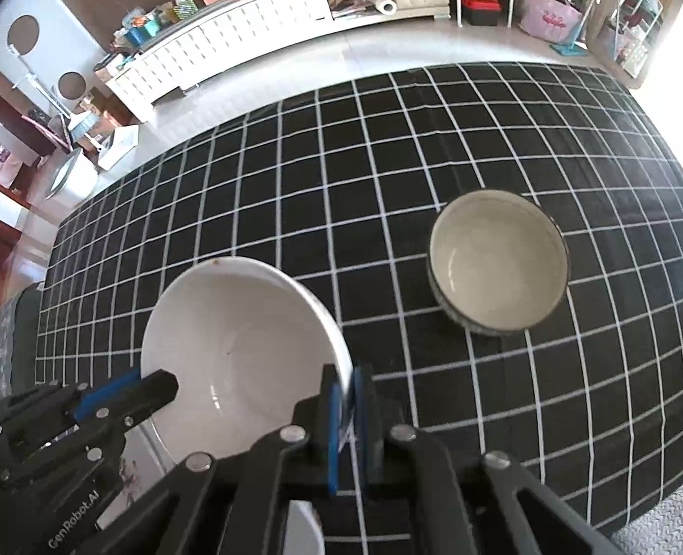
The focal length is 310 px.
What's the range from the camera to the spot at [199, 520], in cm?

4.5 cm

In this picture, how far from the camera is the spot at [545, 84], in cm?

29.0 cm

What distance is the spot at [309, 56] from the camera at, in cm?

112.3 cm

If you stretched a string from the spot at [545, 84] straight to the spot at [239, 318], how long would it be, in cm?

46.5 cm

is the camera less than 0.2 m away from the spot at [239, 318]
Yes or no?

Yes

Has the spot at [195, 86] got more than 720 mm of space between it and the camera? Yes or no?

Yes

